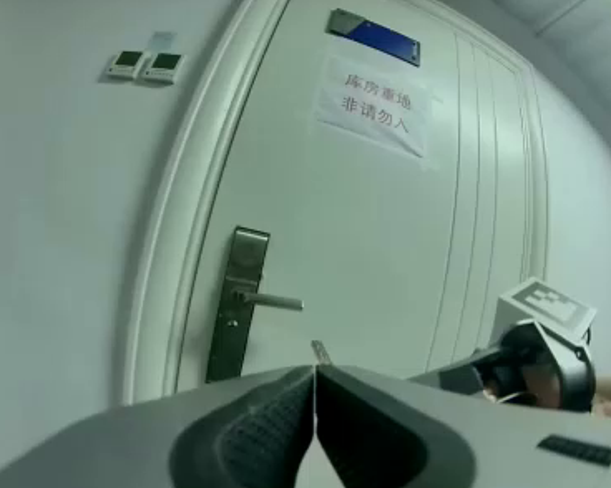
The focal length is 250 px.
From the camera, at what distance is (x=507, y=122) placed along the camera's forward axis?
2.143 ft

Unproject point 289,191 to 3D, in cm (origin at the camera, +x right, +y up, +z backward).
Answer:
(-3.3, 10.9, -51.4)

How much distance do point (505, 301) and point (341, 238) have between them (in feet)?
1.278

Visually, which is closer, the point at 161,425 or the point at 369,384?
the point at 161,425

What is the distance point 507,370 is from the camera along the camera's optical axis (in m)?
0.115

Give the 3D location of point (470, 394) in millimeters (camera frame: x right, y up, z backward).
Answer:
(88, -81, -107)

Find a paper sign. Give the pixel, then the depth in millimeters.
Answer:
(371,107), 560 millimeters

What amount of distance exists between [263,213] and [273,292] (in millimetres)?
162

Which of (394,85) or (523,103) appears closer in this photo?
(394,85)

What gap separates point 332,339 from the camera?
0.508 meters

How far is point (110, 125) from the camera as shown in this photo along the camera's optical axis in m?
0.457

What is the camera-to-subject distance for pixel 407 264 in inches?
21.62

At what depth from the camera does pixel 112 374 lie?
420mm

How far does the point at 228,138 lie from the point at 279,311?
37.8 cm

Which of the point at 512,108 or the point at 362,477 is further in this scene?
the point at 512,108

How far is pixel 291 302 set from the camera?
0.438 m

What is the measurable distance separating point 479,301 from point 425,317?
18.0cm

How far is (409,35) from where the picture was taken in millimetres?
611

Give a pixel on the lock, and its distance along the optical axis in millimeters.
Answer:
[236,304], 471 millimeters
